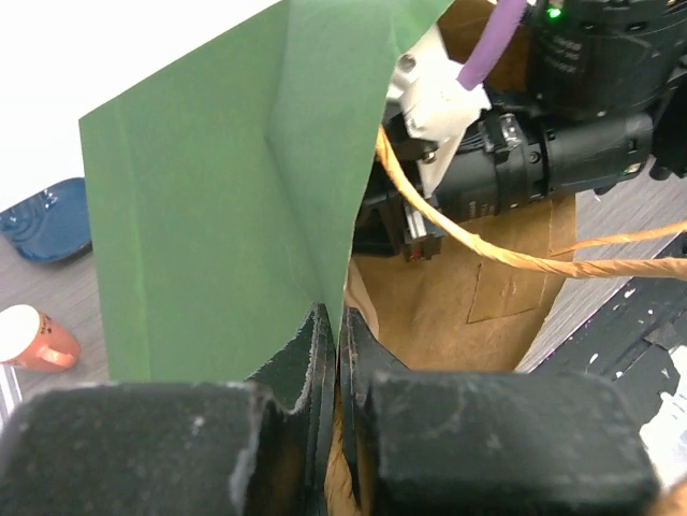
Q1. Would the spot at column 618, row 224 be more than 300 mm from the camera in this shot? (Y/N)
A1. Y.

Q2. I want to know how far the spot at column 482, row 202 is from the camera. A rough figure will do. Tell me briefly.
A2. 214 mm, roughly.

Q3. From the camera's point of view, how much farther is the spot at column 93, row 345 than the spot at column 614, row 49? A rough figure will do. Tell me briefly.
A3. My estimate is 402 mm.

